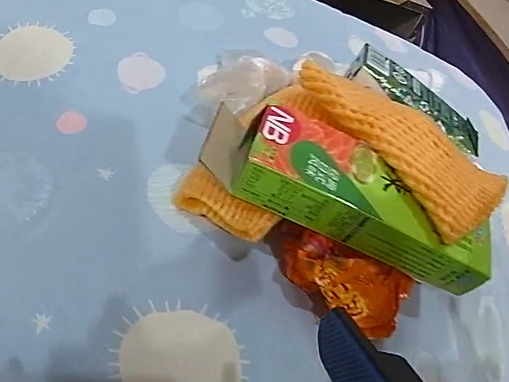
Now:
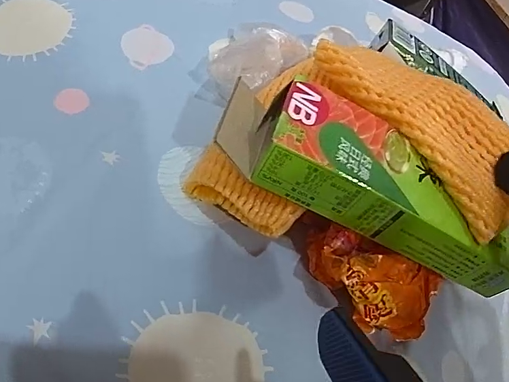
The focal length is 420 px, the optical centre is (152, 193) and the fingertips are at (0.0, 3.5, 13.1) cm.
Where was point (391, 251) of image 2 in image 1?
[362, 254]
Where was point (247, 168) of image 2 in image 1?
[228, 182]
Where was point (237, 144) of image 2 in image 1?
[220, 161]
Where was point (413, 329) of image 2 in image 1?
[384, 328]
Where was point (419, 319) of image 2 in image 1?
[390, 319]
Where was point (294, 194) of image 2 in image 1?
[271, 204]
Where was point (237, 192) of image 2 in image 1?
[220, 202]
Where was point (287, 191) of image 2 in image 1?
[264, 202]
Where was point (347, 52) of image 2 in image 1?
[326, 74]
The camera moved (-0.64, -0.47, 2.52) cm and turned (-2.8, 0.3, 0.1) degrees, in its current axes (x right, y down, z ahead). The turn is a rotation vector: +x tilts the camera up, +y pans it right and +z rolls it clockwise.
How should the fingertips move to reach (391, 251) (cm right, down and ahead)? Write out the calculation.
In image 1: (362, 254)
Lens distortion: too large to triangulate
Depth by eye ≈ 17.2 cm
Right of the camera ≈ 11.2 cm
Down from the camera ≈ 2.7 cm
Offset = (right, down, depth) - fingertips = (11.2, 2.7, 17.2) - (0.0, 3.5, 13.1) = (11.2, -0.8, 4.1) cm
Would closing now pinch that exact spot? no
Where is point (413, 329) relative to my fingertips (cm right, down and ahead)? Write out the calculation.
In image 1: (384, 328)
Lens distortion: too large to triangulate
Depth by eye ≈ 17.3 cm
Right of the camera ≈ 13.1 cm
Down from the camera ≈ 6.8 cm
Offset = (right, down, depth) - fingertips = (13.1, 6.8, 17.3) - (0.0, 3.5, 13.1) = (13.1, 3.3, 4.2) cm
Would closing now pinch that exact spot? no
